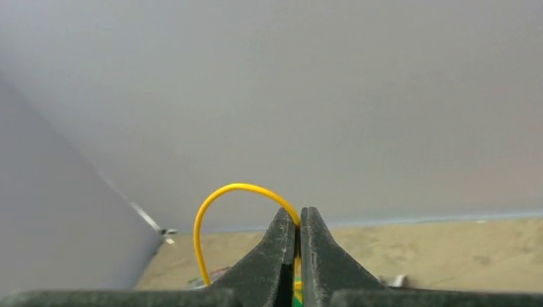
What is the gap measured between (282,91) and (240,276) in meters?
0.519

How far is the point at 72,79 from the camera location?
750 mm

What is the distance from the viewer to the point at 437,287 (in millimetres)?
567

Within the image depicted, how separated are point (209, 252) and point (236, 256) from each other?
0.262 feet

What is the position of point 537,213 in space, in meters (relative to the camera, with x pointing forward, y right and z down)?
(0.571, 0.374, 0.084)

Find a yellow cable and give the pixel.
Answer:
(239, 187)

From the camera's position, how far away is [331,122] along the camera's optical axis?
60.1 centimetres

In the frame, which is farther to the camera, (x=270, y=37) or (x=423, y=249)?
(x=423, y=249)

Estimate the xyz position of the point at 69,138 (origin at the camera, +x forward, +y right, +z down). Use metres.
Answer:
(0.897, -0.405, -0.029)

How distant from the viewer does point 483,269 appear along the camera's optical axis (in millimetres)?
552

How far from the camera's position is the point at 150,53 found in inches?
25.07

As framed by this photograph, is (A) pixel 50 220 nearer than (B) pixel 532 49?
No

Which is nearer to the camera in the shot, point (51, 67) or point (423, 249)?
point (423, 249)

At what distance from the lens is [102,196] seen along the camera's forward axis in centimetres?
96.1

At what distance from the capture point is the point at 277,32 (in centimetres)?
52.9

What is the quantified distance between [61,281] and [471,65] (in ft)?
2.716

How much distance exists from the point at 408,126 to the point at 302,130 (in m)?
0.156

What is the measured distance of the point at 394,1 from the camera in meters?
0.447
